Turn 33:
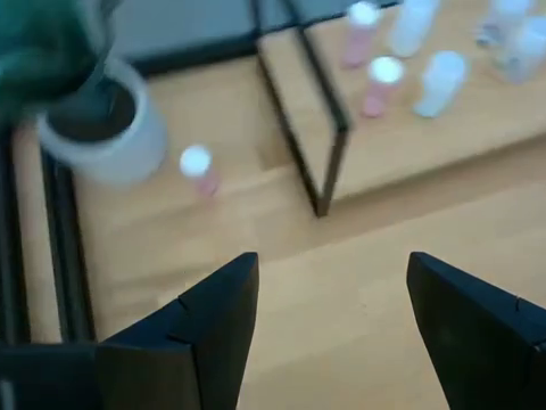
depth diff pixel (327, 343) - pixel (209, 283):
26 centimetres
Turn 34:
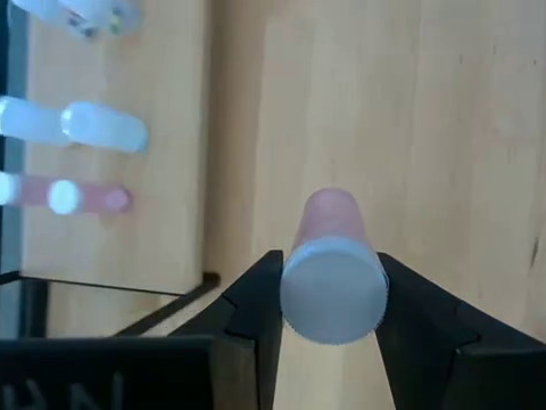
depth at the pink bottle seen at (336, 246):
8 centimetres
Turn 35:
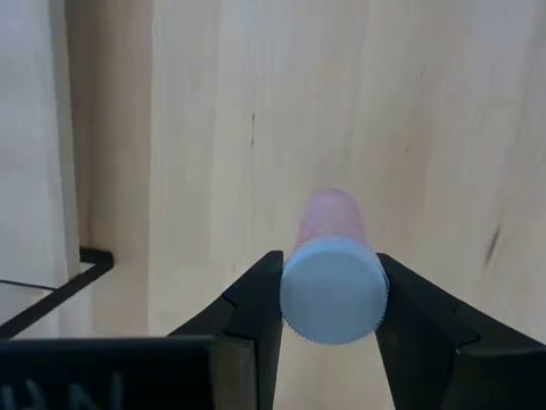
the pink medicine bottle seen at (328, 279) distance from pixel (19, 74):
24 centimetres
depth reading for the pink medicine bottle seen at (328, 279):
8 centimetres
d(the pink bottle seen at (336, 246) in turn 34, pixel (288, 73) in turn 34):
29 centimetres
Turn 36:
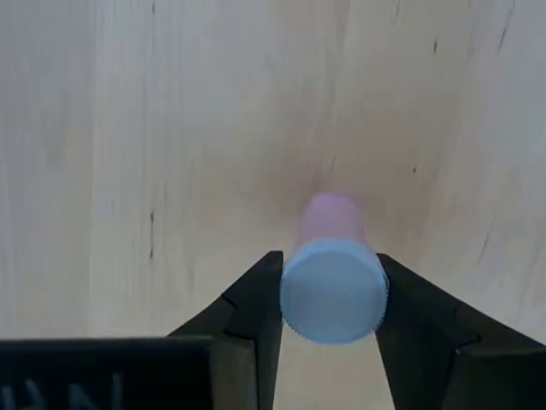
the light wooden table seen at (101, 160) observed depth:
16 centimetres
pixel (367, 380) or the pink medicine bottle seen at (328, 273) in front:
The pink medicine bottle seen at (328, 273)
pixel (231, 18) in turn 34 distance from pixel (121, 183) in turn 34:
19 centimetres
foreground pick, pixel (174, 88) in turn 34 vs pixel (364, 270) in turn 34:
Pixel (364, 270) in turn 34
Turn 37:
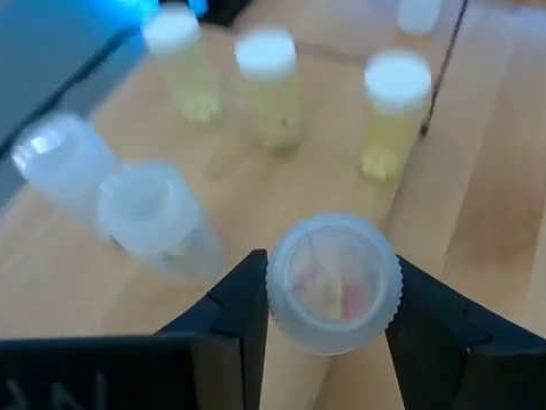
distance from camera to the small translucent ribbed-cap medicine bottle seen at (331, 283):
9 centimetres
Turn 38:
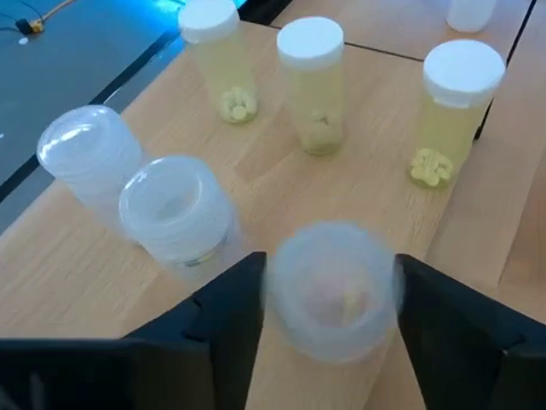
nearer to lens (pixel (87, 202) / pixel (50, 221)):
Pixel (87, 202)
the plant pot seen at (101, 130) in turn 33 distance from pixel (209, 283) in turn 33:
30 centimetres
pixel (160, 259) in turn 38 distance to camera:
13 centimetres
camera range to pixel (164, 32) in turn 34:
33 centimetres
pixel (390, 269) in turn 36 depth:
9 centimetres
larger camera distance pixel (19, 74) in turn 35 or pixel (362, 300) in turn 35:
Pixel (19, 74) in turn 35
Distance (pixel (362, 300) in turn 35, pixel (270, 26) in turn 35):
20 centimetres
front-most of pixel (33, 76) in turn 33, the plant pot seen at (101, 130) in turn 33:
Pixel (33, 76) in turn 33
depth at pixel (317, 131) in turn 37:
21 centimetres
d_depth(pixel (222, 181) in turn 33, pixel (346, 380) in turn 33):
7 centimetres
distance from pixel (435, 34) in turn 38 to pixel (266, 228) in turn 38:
23 centimetres
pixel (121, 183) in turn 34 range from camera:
35 centimetres
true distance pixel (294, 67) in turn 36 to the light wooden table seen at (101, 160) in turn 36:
9 centimetres
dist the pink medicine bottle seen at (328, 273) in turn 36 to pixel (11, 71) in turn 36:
15 centimetres
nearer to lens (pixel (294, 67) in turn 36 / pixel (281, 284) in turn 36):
Pixel (281, 284) in turn 36
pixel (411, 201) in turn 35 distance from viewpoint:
23 centimetres
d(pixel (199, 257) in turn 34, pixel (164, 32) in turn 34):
20 centimetres
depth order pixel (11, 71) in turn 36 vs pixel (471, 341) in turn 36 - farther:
Pixel (11, 71) in turn 36
